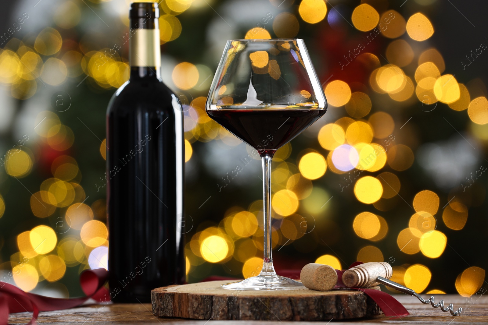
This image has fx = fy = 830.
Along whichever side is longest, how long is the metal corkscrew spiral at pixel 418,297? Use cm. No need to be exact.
9
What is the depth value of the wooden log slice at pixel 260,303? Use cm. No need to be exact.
73
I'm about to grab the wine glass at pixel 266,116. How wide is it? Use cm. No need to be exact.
11
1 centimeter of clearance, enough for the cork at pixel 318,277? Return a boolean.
False
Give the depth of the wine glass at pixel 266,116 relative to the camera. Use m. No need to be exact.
0.80
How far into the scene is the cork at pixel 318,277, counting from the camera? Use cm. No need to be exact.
77
